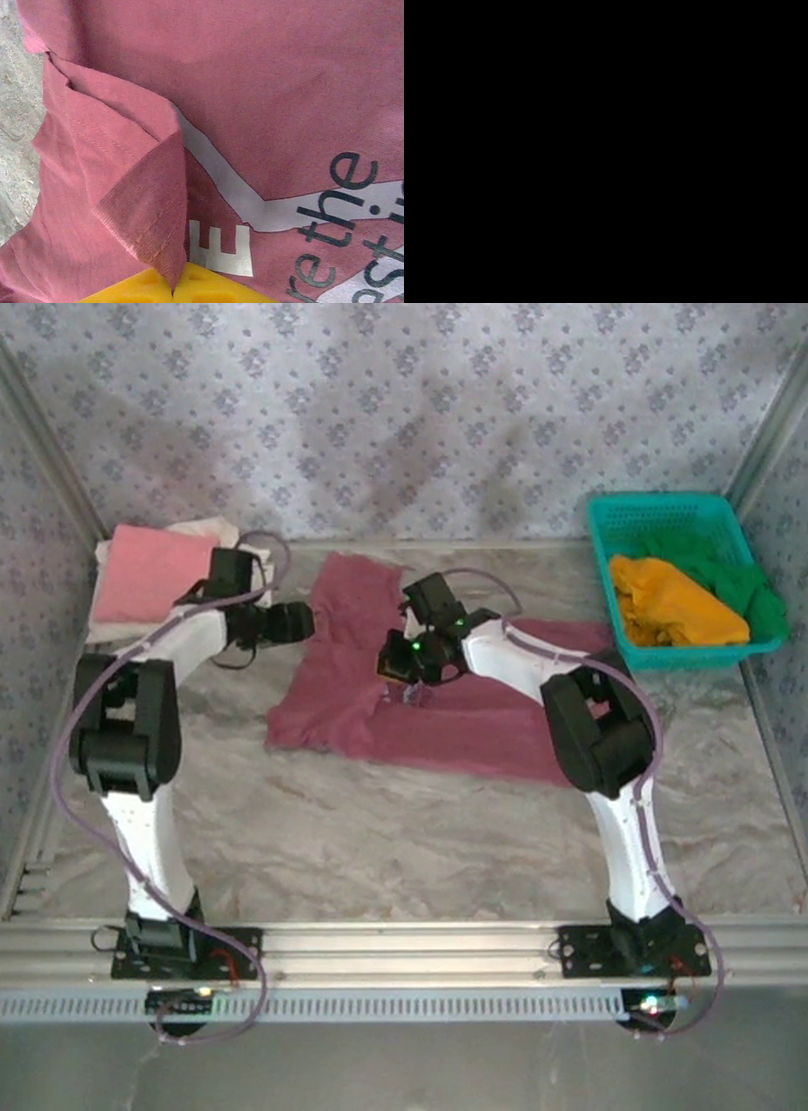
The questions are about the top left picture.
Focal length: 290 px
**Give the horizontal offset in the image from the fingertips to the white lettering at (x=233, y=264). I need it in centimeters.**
2.8cm right.

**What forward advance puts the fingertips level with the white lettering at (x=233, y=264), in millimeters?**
28mm.

